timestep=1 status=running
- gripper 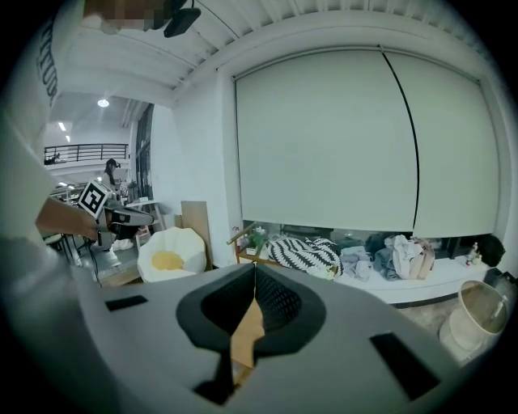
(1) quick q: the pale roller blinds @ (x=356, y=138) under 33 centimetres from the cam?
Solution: no
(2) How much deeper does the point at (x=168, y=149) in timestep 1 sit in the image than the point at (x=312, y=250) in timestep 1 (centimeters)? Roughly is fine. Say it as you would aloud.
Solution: one hundred nine centimetres
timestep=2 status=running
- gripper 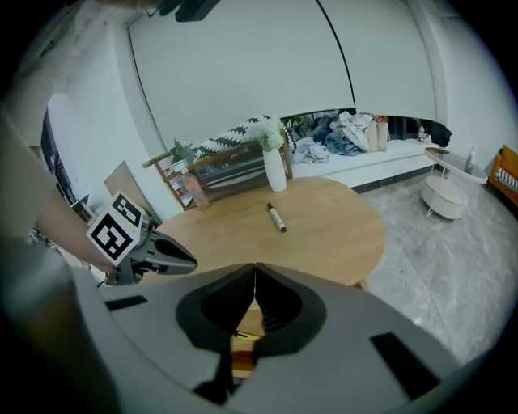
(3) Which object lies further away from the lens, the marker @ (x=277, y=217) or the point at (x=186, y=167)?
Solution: the point at (x=186, y=167)
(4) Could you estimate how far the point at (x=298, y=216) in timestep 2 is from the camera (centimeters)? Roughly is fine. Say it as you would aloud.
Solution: thirty-six centimetres
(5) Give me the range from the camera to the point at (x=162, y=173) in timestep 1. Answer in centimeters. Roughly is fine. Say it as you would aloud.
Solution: two hundred four centimetres
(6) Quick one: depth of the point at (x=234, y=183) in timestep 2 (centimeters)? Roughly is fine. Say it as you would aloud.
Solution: eighty-eight centimetres
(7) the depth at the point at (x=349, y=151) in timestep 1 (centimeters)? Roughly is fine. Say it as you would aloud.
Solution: eighty-one centimetres
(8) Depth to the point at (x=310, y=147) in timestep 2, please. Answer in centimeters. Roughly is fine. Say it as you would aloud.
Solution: eighty-six centimetres
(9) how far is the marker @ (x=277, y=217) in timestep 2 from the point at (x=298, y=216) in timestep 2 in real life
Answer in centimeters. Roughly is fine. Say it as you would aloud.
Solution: seven centimetres
